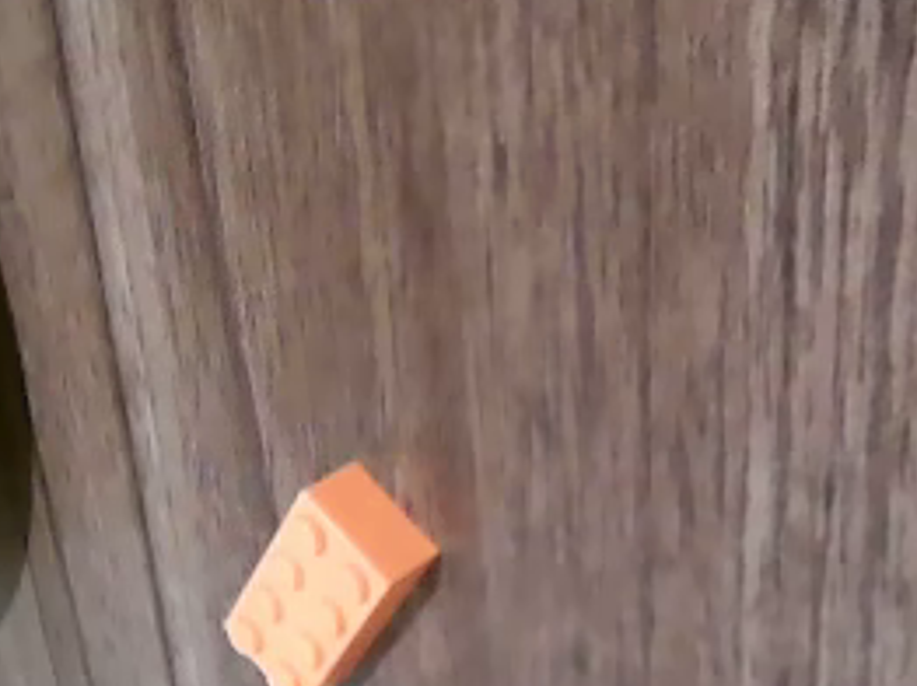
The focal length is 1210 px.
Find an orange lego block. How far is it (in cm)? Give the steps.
Location: (348, 554)
Opposite edges: (271, 546), (378, 625)
Span in the image = sqrt((378 - 271)^2 + (625 - 546)^2) = 133 px
True span ≈ 1.9 cm
Distance = focal length * true span / span in the image = 1210 * 1.9 / 133 = 17.3 cm
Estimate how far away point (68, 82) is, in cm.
17.2
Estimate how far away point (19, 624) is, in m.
0.243
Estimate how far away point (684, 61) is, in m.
0.116
